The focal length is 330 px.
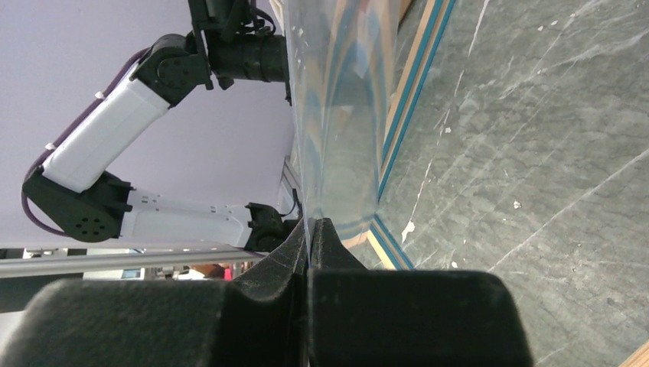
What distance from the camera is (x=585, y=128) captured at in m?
0.234

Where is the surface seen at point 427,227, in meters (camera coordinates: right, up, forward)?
(0.111, -0.052, 0.381)

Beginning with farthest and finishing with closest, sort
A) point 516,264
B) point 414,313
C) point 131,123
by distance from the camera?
point 131,123 → point 516,264 → point 414,313

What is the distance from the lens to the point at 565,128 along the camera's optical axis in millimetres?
247

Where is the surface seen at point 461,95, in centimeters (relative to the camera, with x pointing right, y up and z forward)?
(13.6, 8.9, 34.2)

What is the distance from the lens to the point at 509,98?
11.45 inches

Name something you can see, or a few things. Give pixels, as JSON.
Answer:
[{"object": "clear pane", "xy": [345, 92]}]

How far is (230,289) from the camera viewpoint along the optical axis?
0.035 meters

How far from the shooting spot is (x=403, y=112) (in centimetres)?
43.1

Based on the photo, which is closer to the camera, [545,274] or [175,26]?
[545,274]

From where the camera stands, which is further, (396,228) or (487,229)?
(396,228)

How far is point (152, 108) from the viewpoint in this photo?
0.410m

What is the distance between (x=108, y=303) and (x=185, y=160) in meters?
0.840

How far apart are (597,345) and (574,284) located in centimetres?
3.9

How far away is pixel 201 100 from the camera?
753mm

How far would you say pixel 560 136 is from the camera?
9.83 inches

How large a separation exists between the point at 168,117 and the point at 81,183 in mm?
344

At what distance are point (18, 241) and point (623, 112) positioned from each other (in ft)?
3.621
